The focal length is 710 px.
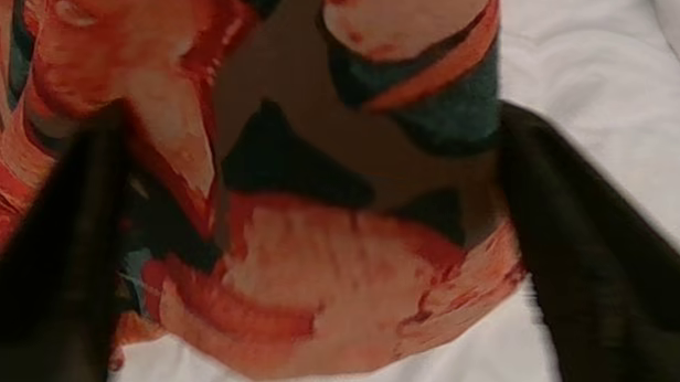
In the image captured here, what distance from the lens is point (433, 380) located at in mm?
650

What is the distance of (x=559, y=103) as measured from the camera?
0.772 metres

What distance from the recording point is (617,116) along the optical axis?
0.791 meters

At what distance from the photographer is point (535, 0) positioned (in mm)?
808

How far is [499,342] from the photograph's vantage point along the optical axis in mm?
677

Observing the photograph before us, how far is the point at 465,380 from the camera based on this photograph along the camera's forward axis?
0.658m

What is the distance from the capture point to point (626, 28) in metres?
0.832
